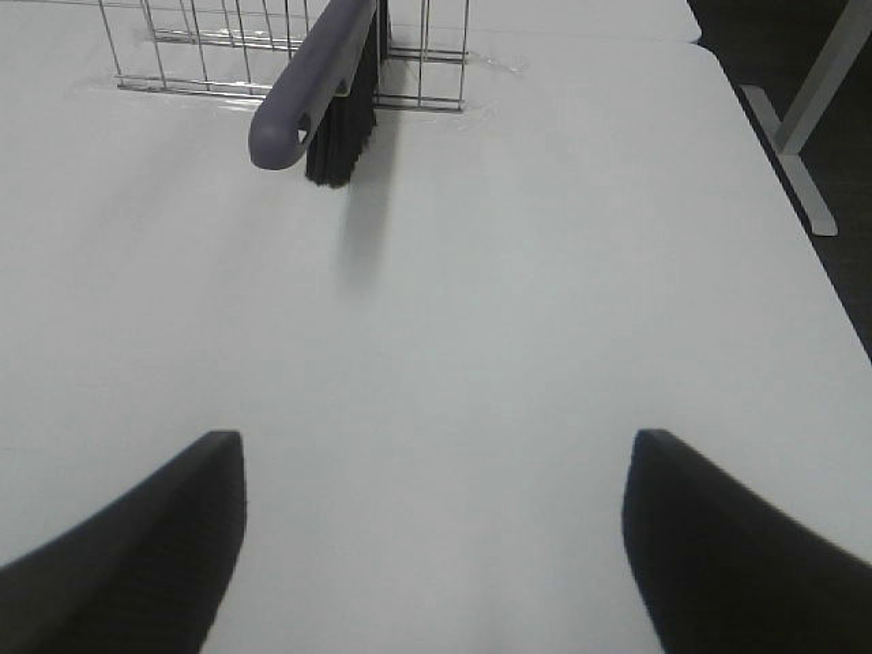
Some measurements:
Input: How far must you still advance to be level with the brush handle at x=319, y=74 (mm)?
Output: 314
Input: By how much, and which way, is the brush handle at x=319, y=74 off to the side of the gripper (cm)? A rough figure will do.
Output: left by 6
